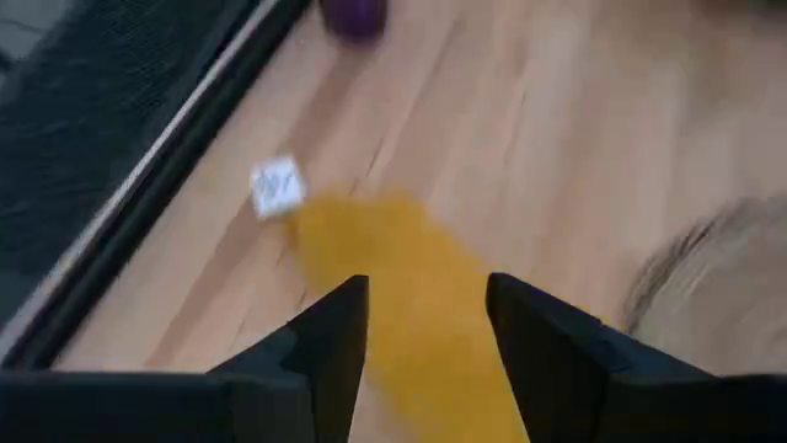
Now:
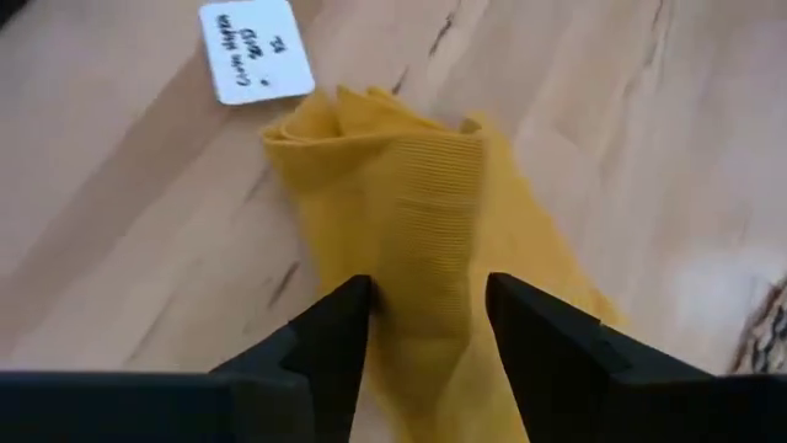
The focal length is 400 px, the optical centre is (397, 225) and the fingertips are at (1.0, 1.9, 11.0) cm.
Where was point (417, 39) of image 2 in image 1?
[364, 152]
